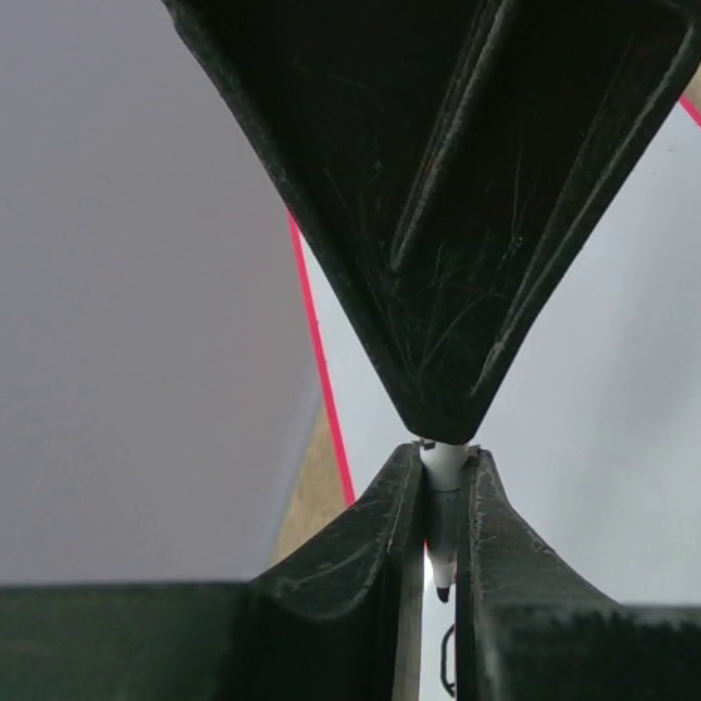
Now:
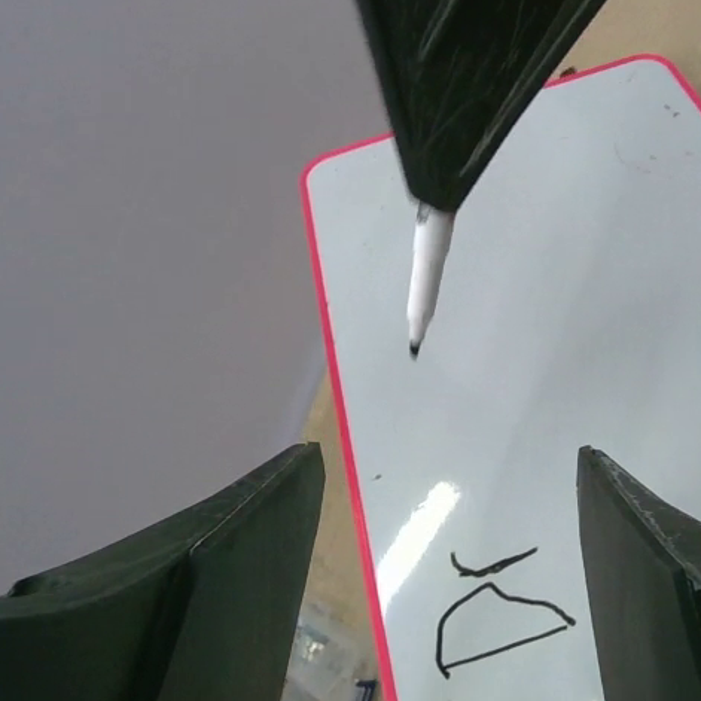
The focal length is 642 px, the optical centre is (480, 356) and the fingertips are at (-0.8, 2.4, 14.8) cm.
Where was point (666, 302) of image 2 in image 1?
[656, 302]
